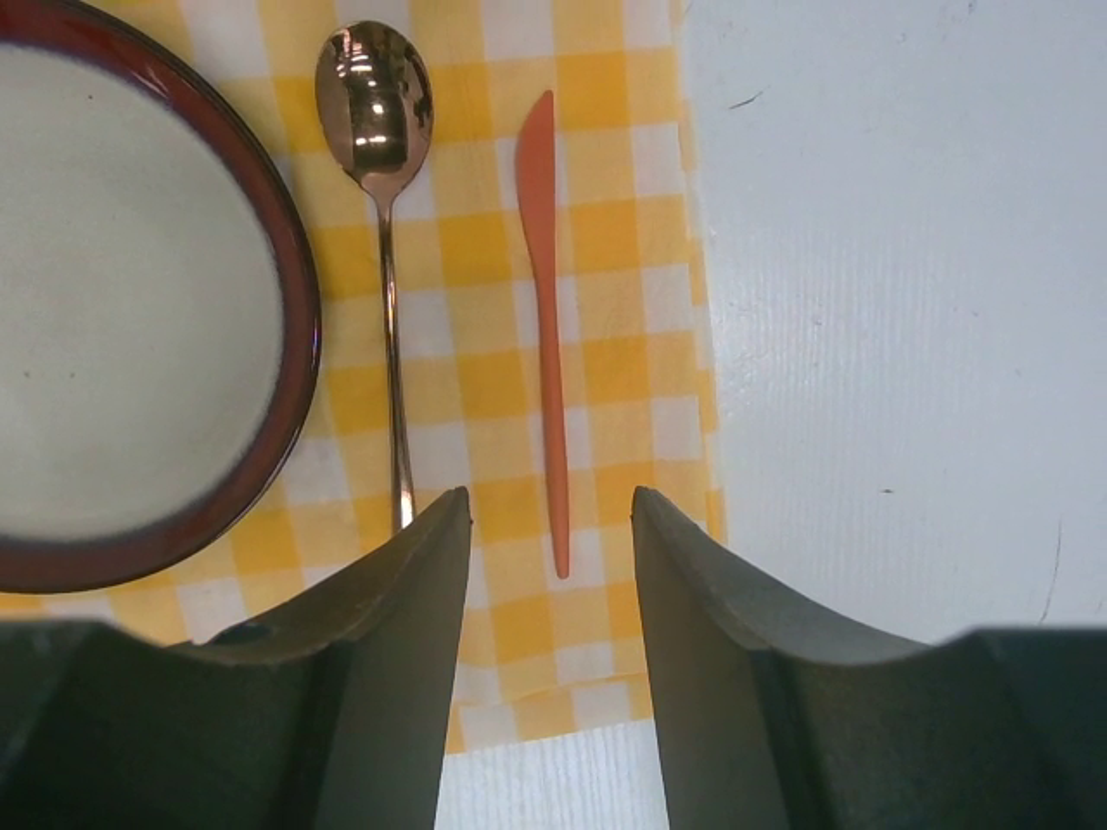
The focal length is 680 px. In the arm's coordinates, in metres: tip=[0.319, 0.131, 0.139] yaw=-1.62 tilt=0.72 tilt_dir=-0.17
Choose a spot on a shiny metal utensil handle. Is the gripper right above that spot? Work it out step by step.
Shiny metal utensil handle: at (398, 424)
Where the gripper would land: (523, 419)
Error right in the image ~ -0.048 m
Error up in the image ~ 0.000 m
Image right, in the arm's axes = (cos(yaw), sin(yaw)) = (cos(-1.62), sin(-1.62)) = (-0.049, -0.999)
Image up, in the arm's axes = (-sin(yaw), cos(yaw)) = (0.999, -0.049)
Move = error right * image right + error up * image up = -0.048 * (-0.049, -0.999) + 0.000 * (0.999, -0.049) = (0.002, 0.048) m
Goal = tip + move = (0.319, 0.131) + (0.002, 0.048) = (0.321, 0.179) m
Length of the move = sqrt(0.002**2 + 0.048**2) = 0.048 m
Lined up (within 0.02 m)? 0.048 >= 0.02, so no
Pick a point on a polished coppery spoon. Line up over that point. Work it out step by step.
Polished coppery spoon: at (371, 73)
Where the gripper would land: (523, 419)
Error right in the image ~ -0.049 m
Error up in the image ~ 0.118 m
Image right, in the arm's axes = (cos(yaw), sin(yaw)) = (cos(-1.62), sin(-1.62)) = (-0.049, -0.999)
Image up, in the arm's axes = (-sin(yaw), cos(yaw)) = (0.999, -0.049)
Move = error right * image right + error up * image up = -0.049 * (-0.049, -0.999) + 0.118 * (0.999, -0.049) = (0.120, 0.043) m
Goal = tip + move = (0.319, 0.131) + (0.120, 0.043) = (0.439, 0.174) m
Length of the move = sqrt(0.120**2 + 0.043**2) = 0.127 m
Lined up before moving (within 0.02 m)? 0.127 >= 0.02, so no
